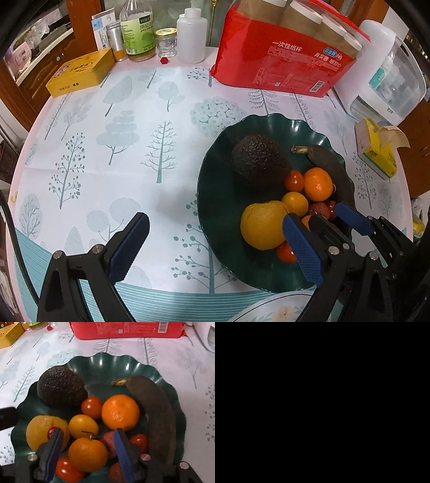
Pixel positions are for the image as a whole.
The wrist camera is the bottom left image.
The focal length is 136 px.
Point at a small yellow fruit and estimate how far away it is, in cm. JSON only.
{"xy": [83, 426], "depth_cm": 15.1}
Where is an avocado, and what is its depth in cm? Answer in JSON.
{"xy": [61, 390], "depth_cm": 16.6}
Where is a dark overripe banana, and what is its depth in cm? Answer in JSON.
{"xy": [156, 416], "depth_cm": 13.6}
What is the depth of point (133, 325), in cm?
25.0
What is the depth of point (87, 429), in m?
0.15
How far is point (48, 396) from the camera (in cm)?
16.7
